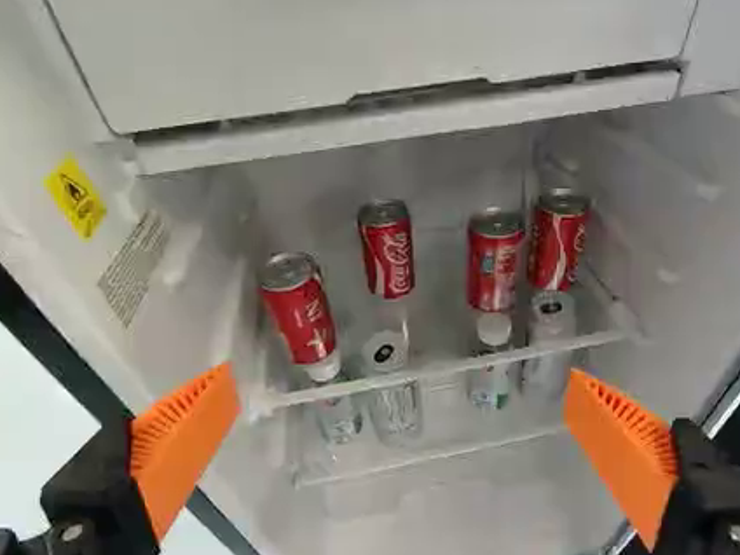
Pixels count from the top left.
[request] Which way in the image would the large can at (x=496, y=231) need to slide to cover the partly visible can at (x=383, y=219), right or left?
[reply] left
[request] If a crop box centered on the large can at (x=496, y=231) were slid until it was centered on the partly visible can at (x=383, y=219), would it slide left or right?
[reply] left
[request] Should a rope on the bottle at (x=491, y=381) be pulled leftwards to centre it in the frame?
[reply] yes
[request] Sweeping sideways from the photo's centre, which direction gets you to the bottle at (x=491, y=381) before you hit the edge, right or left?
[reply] right
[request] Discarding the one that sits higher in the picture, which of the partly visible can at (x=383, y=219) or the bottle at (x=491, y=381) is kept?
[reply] the bottle
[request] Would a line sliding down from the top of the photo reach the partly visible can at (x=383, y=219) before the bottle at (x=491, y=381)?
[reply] yes
